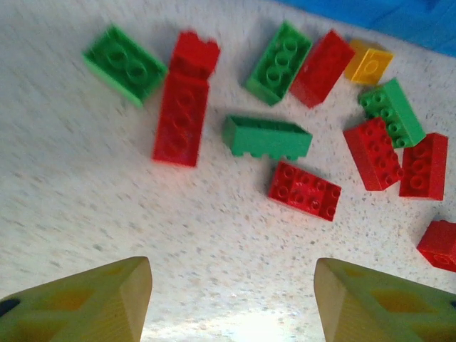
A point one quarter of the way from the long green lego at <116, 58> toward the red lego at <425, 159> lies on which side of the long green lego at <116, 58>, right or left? right
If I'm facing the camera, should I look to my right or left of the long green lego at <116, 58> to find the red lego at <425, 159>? left
